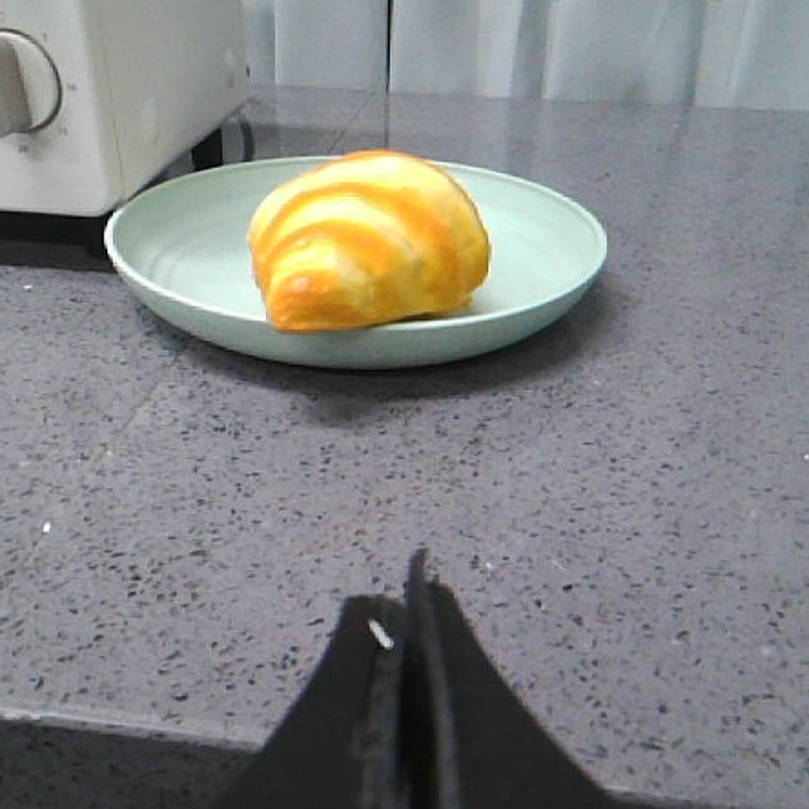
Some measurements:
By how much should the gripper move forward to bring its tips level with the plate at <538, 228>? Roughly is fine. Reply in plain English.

Along the gripper's pointing direction, the plate at <538, 228> lies ahead of the fingertips by 12 inches.

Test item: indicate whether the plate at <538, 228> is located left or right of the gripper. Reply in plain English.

For alignment with the plate at <538, 228>, the direction of travel is right.

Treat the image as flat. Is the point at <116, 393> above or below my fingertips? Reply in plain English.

In the image, the point at <116, 393> is above the fingertips.

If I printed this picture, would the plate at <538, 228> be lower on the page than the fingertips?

No.

